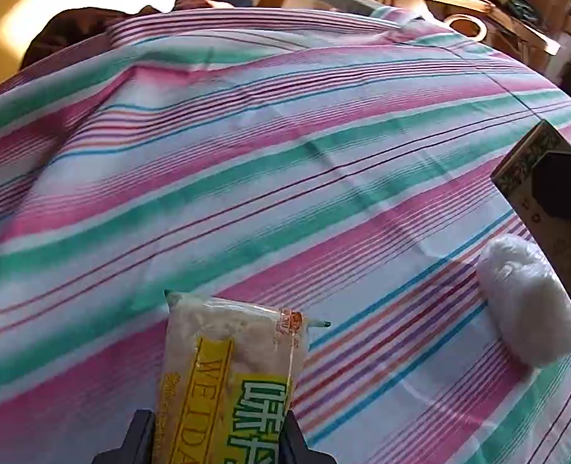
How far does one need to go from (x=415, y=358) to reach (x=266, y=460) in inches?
3.45

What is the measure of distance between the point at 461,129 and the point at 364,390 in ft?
0.793

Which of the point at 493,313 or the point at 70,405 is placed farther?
the point at 493,313

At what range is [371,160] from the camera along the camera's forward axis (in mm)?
232

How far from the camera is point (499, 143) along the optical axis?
0.949ft

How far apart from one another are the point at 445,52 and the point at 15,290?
0.506 meters

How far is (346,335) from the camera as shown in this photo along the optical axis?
150mm

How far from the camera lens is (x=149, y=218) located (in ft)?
0.573

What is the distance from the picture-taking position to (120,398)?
0.117 meters

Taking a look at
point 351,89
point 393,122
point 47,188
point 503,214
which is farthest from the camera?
point 351,89

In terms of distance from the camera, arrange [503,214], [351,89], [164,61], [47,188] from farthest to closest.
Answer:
[351,89] > [164,61] > [503,214] > [47,188]

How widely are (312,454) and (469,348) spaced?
0.108m

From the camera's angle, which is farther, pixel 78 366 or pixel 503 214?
pixel 503 214

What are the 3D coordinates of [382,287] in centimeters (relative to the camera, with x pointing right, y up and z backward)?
(4.5, -2.4, -17.0)

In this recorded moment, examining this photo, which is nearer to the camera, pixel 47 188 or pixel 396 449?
pixel 396 449

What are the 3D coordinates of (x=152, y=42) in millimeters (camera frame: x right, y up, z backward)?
(-85, 141, -237)

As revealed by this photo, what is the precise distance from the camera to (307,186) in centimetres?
20.6

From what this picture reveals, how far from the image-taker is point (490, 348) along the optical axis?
0.159m

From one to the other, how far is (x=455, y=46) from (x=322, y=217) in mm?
497

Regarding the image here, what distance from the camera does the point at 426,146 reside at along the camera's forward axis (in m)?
0.255

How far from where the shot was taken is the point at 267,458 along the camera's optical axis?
3.43 inches

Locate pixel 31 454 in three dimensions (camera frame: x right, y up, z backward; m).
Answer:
(-0.089, -0.076, -0.095)

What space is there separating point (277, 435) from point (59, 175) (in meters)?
0.161
